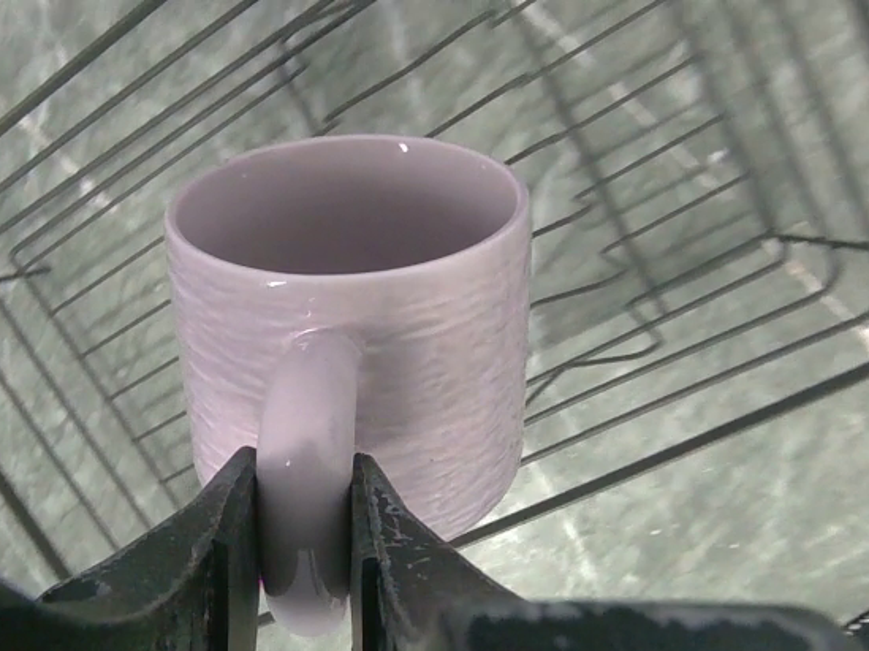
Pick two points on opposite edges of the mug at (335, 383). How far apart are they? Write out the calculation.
Physical size ≈ 8.8 cm
Opposite edges: (186, 399), (525, 364)
Size in pixels = sqrt((525 - 186)^2 + (399 - 364)^2) = 341 px
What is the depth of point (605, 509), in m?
0.404
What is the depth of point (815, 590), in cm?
39.6
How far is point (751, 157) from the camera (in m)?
0.335
